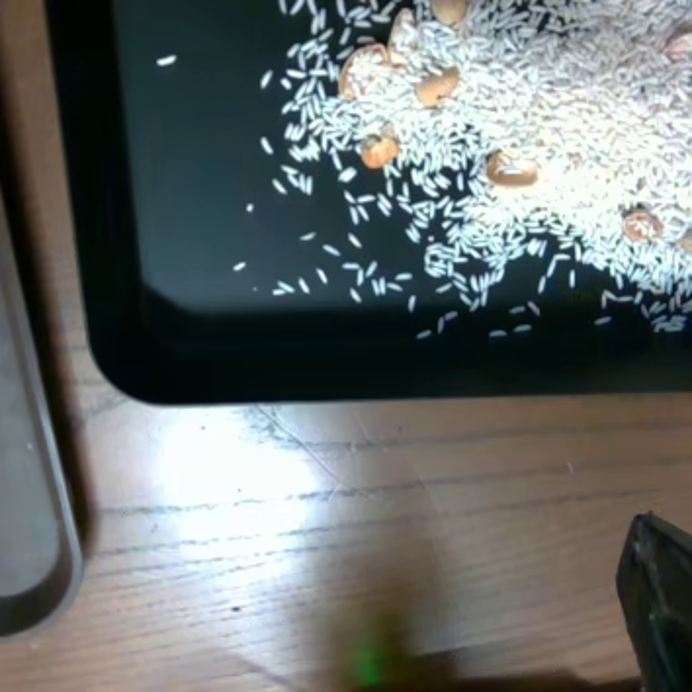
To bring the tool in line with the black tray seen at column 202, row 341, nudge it left.
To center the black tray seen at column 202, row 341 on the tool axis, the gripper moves 40mm left and 38mm down.
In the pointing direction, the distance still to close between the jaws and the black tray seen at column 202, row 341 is 162mm.
